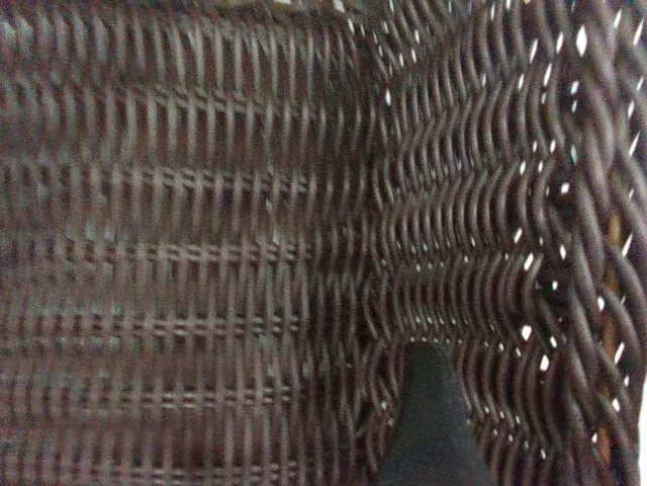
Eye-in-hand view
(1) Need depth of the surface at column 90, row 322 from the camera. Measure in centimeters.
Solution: 22.2 cm.
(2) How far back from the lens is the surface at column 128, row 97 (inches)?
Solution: 9.0 in.
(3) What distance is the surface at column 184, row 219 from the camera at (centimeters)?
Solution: 22.8 cm.
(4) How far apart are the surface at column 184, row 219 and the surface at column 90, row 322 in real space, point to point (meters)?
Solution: 0.049 m.
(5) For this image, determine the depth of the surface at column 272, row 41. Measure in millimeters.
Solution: 236 mm.
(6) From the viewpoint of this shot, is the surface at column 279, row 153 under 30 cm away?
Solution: Yes.
